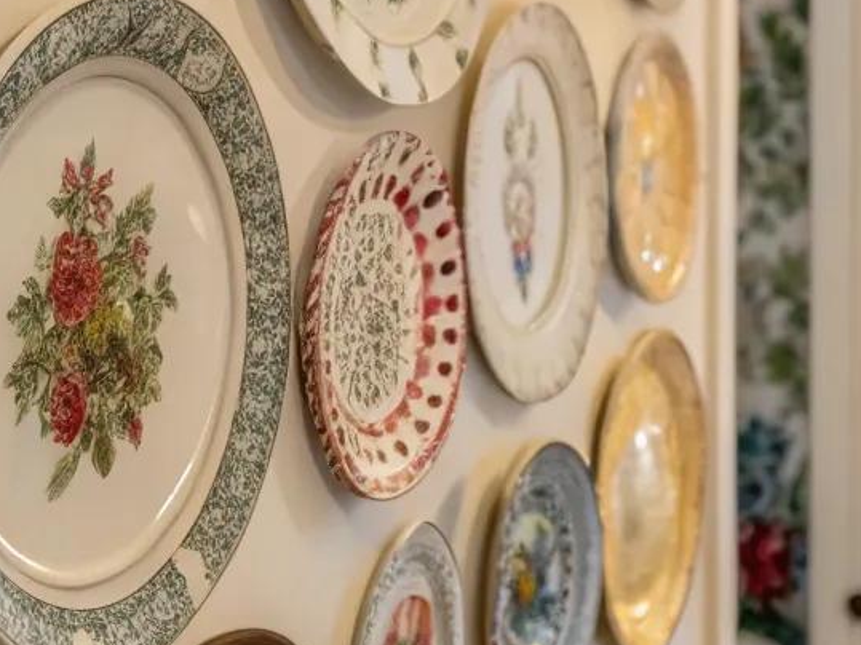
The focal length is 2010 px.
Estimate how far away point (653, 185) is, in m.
1.94
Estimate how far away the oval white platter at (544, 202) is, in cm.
166.2
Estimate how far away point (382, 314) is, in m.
1.39
